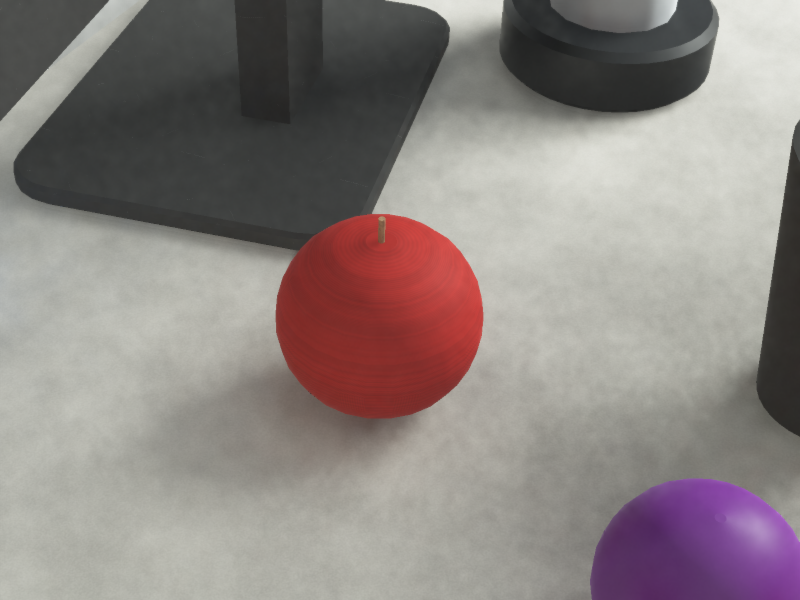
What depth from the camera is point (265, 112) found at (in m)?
0.62

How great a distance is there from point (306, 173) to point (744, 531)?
293 millimetres

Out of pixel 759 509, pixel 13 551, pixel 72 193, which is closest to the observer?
pixel 759 509

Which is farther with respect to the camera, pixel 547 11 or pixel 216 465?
pixel 547 11

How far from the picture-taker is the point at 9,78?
1.310 ft

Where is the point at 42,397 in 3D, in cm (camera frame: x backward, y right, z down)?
(-49.2, -13.8, 3.8)

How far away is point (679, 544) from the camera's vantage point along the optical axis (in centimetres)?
36.8

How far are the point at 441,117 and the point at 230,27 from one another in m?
0.13

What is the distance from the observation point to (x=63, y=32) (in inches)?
16.89

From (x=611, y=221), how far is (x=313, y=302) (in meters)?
0.19

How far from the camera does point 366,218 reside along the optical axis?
47.1cm

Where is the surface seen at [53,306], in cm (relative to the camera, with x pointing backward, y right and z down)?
(-53.1, -14.5, 0.3)

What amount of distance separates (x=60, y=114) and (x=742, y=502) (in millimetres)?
392

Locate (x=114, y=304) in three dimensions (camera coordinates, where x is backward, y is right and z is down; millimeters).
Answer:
(-533, -120, 2)

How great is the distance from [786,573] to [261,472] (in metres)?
0.19

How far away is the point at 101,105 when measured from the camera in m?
0.63

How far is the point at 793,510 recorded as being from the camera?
0.46 metres

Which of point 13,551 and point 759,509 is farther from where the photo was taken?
point 13,551

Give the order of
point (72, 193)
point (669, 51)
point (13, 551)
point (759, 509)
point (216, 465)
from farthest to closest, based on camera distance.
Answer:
point (669, 51), point (72, 193), point (216, 465), point (13, 551), point (759, 509)

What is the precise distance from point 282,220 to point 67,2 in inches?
6.37

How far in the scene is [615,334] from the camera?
0.53 meters

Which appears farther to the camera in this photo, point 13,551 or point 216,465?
point 216,465

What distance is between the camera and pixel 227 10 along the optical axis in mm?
704
